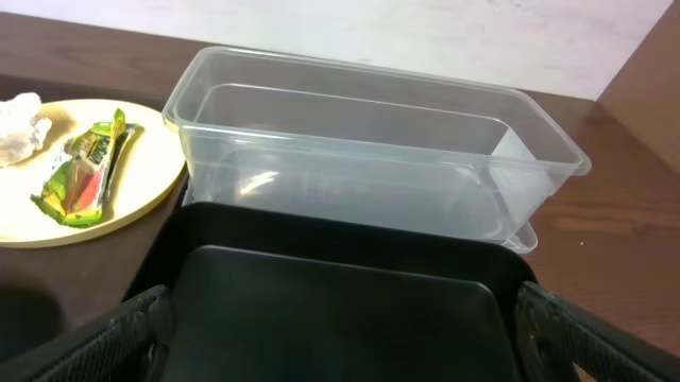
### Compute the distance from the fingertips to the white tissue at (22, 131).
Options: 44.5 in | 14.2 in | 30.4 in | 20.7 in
14.2 in

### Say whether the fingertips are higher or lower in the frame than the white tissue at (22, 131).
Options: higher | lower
lower

